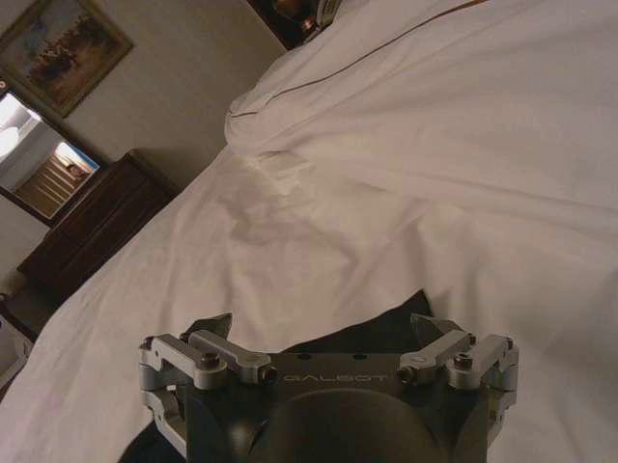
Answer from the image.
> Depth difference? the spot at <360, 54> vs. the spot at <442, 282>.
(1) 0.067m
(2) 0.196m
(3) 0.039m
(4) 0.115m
2
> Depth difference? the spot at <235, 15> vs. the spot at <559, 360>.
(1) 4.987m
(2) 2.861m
2
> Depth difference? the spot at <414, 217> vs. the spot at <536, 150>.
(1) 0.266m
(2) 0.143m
2
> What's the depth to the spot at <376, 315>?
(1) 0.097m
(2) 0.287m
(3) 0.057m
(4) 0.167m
2
